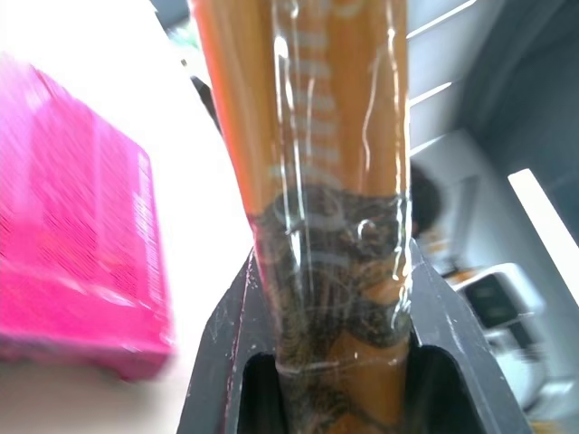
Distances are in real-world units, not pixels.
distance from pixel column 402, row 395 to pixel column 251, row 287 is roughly 0.032 m
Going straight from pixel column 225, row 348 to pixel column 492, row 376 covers 0.043 m.
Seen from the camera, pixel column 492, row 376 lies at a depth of 0.055 m.
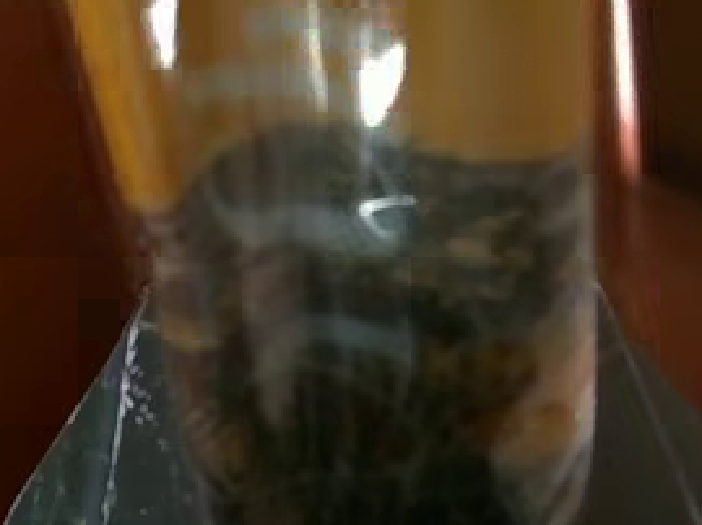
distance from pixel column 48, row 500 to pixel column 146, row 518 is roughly 0.008 m
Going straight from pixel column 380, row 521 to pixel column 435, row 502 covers 0.003 m.
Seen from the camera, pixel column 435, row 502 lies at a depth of 0.061 m.
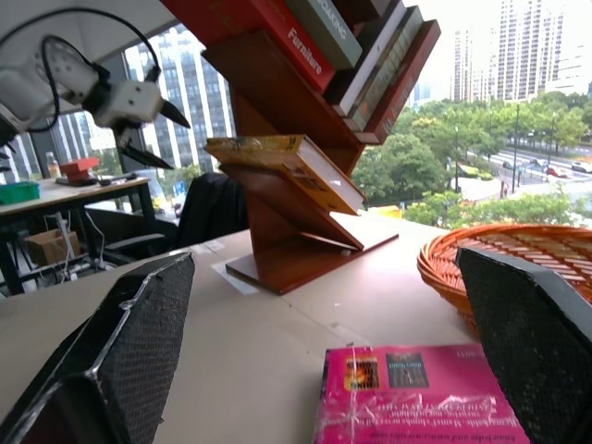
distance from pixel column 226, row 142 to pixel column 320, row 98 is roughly 0.155 m
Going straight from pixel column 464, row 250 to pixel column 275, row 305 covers 0.428 m.
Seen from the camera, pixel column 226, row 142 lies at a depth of 0.552 m.
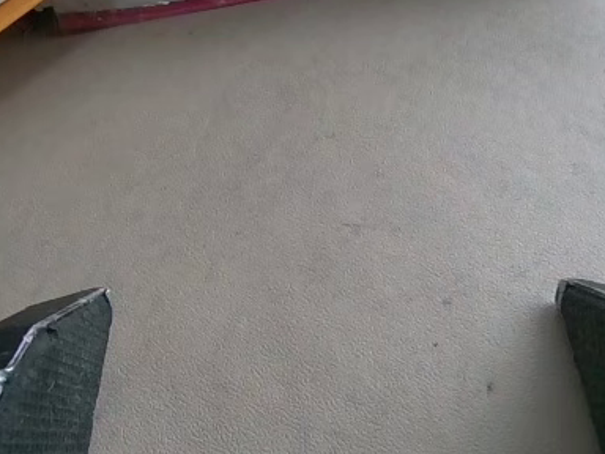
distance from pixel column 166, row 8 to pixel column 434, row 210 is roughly 0.110 m
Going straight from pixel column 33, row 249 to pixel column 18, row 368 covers 0.055 m.
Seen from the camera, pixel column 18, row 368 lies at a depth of 0.068 m.
